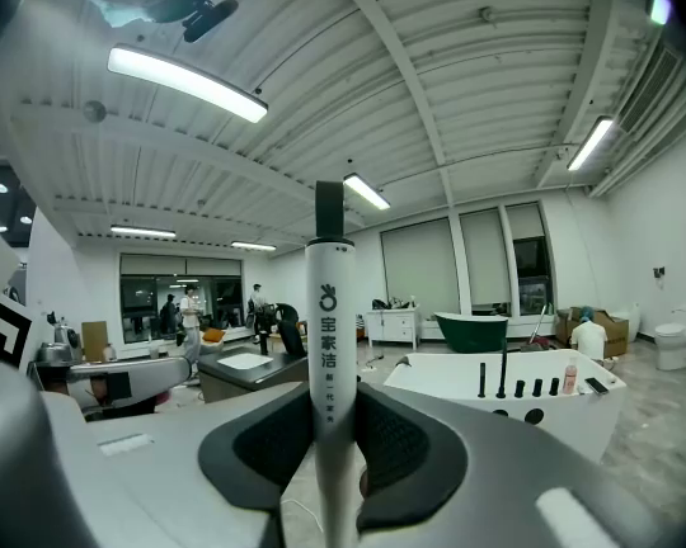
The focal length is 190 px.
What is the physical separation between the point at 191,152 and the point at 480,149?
321.1cm

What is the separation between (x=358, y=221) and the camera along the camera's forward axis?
3890 millimetres

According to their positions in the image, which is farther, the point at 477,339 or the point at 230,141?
the point at 477,339

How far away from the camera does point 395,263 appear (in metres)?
4.01

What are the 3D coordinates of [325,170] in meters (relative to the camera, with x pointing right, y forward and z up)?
(-0.217, 2.349, 1.351)

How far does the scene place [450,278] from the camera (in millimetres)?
3410

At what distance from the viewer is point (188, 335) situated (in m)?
2.84

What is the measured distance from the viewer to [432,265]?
3.60 meters

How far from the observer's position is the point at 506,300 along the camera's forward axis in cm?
282.8

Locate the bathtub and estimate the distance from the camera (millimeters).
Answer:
(501,406), 628 millimeters

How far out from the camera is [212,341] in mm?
3910

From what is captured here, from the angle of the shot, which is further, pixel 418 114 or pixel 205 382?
pixel 418 114

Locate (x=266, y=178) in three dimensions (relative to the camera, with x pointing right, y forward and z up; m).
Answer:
(-0.902, 2.074, 1.148)

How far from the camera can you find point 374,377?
7.445 ft

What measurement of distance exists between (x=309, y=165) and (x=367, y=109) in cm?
99.2

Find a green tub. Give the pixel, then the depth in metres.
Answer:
(474,330), 2.503 metres

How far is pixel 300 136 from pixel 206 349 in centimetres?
428.6

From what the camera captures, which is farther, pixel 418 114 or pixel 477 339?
pixel 477 339

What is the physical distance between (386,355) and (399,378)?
1979mm
